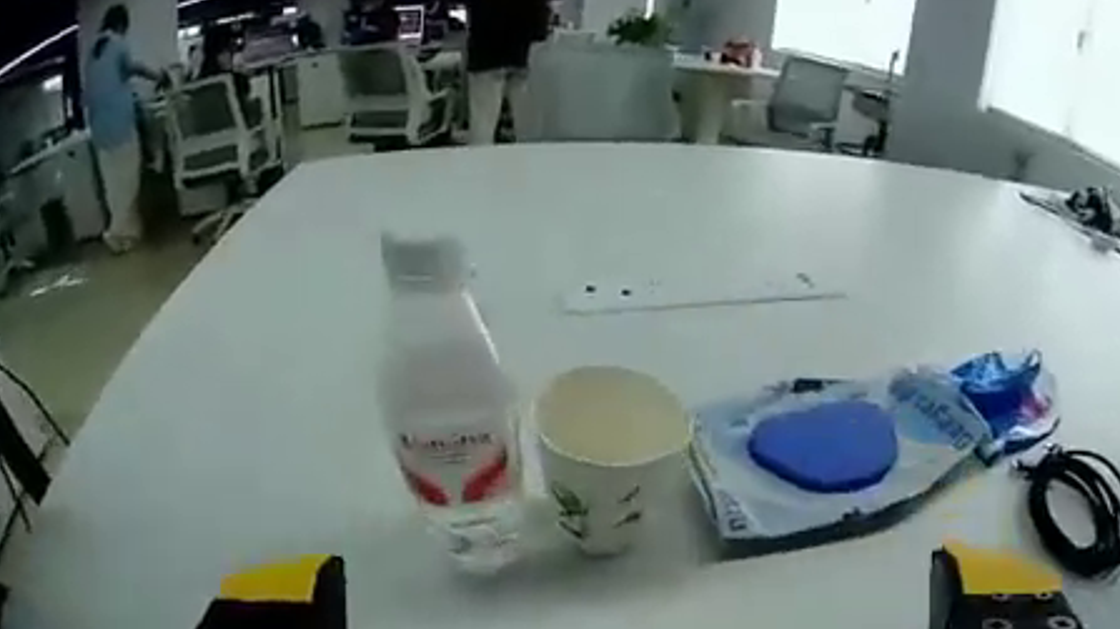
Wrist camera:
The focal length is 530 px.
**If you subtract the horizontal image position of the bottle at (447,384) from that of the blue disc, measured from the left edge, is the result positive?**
yes

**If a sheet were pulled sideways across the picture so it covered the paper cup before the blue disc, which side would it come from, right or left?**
left

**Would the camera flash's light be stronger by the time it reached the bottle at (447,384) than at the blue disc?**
yes

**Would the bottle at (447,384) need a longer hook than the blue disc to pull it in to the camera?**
no

